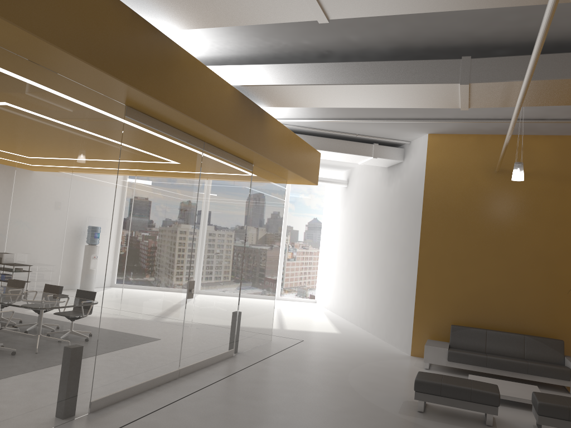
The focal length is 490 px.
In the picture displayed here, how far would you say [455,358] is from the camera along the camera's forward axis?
854 cm

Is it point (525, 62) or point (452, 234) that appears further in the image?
point (452, 234)

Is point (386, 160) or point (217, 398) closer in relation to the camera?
point (217, 398)

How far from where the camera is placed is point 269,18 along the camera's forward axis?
4.78 meters

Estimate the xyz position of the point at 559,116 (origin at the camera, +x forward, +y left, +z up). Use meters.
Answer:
(8.17, -4.53, 1.62)

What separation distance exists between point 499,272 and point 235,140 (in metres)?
5.87

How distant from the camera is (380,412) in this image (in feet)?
20.1

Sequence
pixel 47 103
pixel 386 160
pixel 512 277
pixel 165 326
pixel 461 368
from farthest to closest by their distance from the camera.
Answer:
pixel 386 160
pixel 512 277
pixel 461 368
pixel 165 326
pixel 47 103

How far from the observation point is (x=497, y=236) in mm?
9498

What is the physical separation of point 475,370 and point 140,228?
6161 millimetres

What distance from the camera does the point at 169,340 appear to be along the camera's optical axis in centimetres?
649

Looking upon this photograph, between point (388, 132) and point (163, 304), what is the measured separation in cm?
620

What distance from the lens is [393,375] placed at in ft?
26.6

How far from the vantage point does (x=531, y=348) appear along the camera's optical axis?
8731 millimetres

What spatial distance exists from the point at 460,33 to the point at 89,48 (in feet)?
12.9

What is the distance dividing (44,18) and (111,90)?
120 cm

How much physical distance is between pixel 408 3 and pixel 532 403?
16.4 ft

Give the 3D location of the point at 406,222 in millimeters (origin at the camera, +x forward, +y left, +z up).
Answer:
(10745, -2623, -176)

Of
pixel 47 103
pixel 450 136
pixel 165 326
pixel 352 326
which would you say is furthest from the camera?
pixel 352 326

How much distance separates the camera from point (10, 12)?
3.42m

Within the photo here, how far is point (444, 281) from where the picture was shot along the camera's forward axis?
9753 mm

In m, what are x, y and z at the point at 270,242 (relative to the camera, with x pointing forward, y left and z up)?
(9.57, 0.29, -0.55)

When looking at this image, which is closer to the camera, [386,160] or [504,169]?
[504,169]
